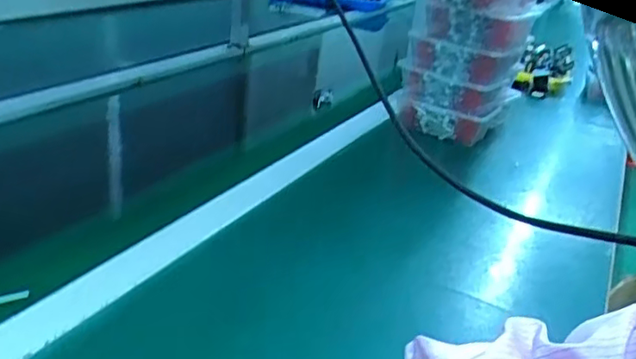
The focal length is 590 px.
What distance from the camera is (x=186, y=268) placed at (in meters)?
0.603

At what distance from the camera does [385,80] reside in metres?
1.998

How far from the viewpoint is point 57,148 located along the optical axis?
1050 millimetres

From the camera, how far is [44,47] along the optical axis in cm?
87.1

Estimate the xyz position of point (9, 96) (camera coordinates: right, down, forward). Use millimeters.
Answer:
(-490, -132, 940)

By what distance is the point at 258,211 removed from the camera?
71.1cm

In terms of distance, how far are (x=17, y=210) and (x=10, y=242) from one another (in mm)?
99

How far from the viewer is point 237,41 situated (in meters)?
1.328

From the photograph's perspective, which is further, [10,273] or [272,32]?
[272,32]

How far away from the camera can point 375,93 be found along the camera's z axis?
6.402 ft

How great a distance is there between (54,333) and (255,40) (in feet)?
3.428

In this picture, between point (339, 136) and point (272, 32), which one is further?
point (272, 32)

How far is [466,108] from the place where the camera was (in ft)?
3.095

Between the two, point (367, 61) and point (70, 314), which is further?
point (367, 61)

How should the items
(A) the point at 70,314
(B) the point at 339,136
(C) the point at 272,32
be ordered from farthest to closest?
(C) the point at 272,32 → (B) the point at 339,136 → (A) the point at 70,314

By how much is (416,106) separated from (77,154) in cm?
62.4

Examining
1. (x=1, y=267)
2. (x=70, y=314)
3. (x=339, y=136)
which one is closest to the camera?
(x=70, y=314)

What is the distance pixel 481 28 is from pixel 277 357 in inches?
21.93

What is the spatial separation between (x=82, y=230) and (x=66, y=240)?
0.118 ft

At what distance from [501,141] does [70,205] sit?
0.850 m

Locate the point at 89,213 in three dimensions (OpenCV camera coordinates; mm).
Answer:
(-483, 72, 1246)

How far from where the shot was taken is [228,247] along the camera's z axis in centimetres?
65.2

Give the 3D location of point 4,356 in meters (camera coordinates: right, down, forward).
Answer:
(-0.239, 0.135, 0.450)
